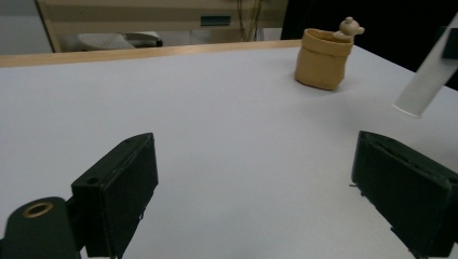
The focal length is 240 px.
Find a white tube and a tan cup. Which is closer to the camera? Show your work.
White tube: pixel (438, 67), depth: about 19.9 cm
Tan cup: pixel (325, 51), depth: about 34.7 cm
Comparison: 19.9 < 34.7
Closer: white tube
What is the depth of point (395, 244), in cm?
18.6
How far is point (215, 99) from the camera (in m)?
0.321
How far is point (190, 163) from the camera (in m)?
0.225
